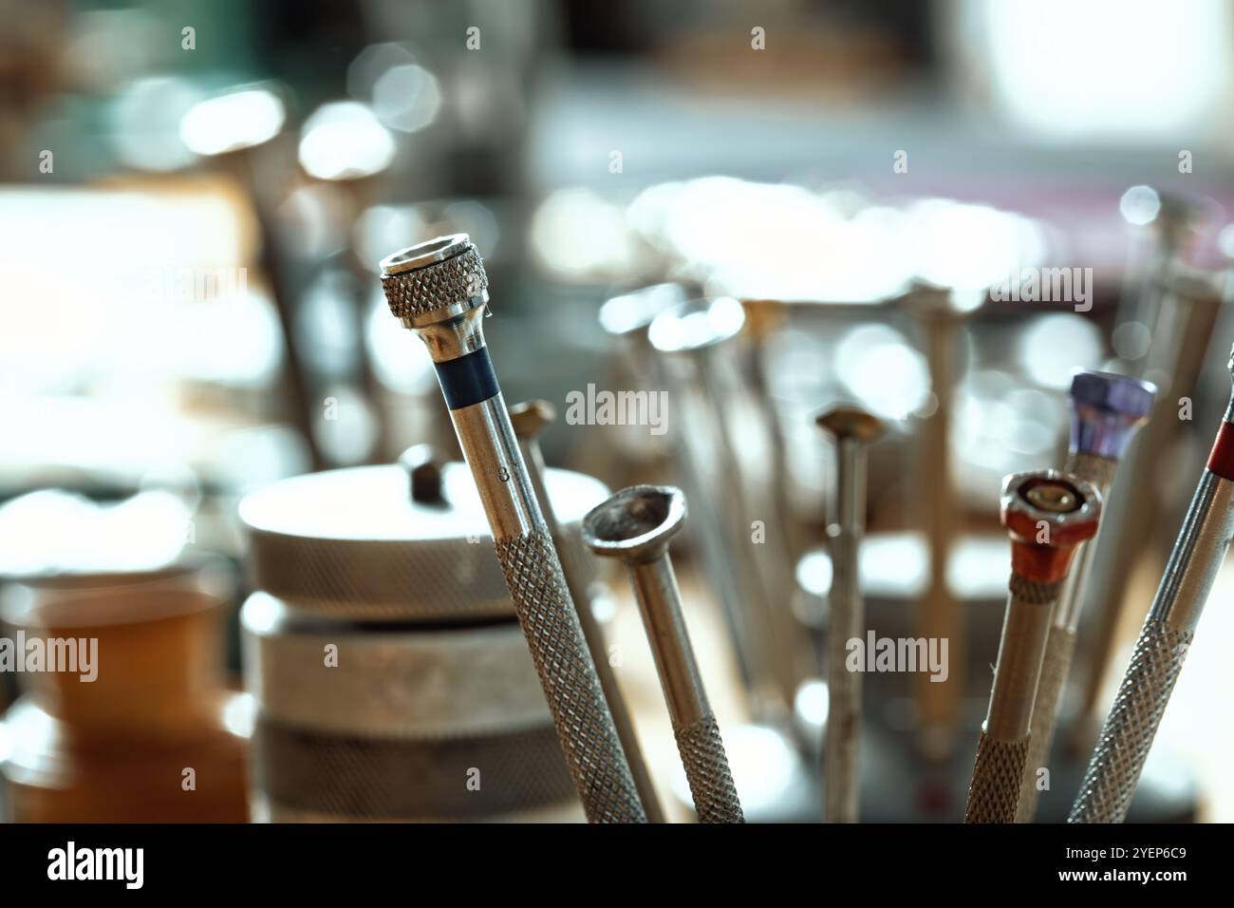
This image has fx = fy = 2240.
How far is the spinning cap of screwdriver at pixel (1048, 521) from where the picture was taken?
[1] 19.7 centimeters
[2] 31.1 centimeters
[1] 19.7 centimeters
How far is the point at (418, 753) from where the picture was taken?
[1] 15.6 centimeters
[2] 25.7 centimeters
[2] 25.7 centimeters
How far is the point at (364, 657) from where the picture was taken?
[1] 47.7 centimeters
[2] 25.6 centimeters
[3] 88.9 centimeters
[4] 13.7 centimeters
[2] 25.6 centimeters
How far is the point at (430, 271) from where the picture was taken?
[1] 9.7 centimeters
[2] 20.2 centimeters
[2] 20.2 centimeters
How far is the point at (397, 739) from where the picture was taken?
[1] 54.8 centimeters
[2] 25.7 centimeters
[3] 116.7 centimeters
[2] 25.7 centimeters
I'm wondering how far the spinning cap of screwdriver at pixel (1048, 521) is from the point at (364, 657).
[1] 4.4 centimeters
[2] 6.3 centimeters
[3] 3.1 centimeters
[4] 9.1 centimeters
[4] 9.1 centimeters
